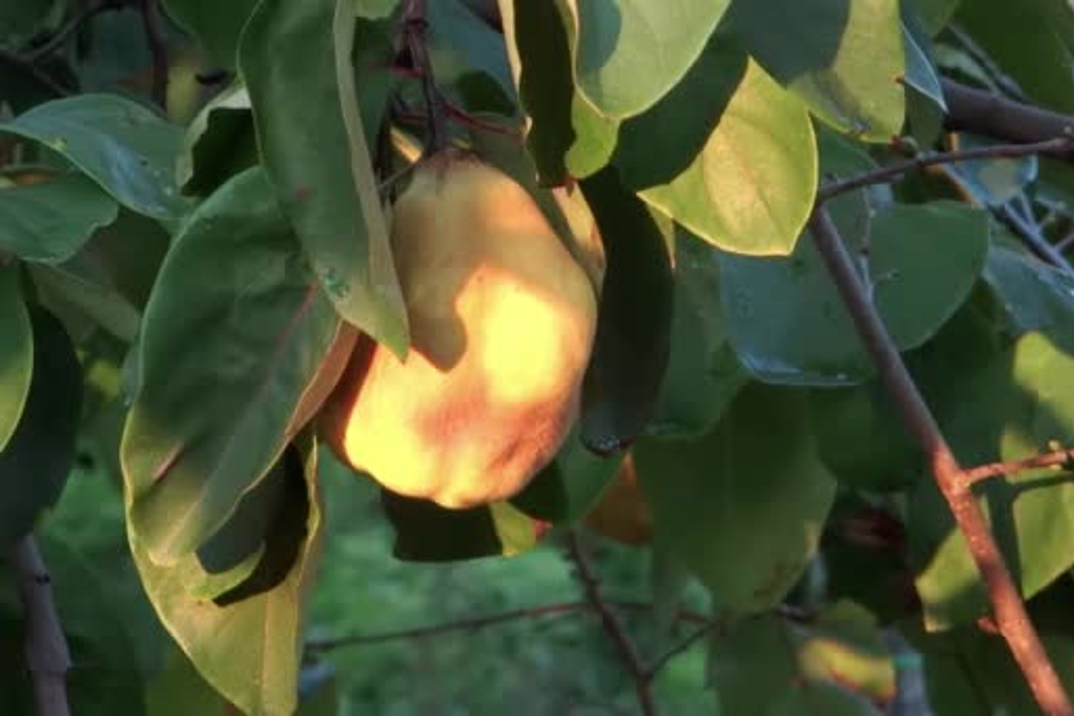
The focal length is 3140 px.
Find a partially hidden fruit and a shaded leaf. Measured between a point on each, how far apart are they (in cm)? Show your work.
Partially hidden fruit: pixel (467, 344), depth ≈ 74.3 cm
Shaded leaf: pixel (218, 367), depth ≈ 73.4 cm
Gap in the image plane ≈ 5.8 cm
Depth gap = 74.3 - 73.4 = 0.9 cm
Straight-line distance = √(gap in the image plane² + depth gap²) = √(5.8² + 0.9²) = 5.9 cm
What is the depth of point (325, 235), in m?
0.708
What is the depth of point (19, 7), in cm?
110.8
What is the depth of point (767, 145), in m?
0.757
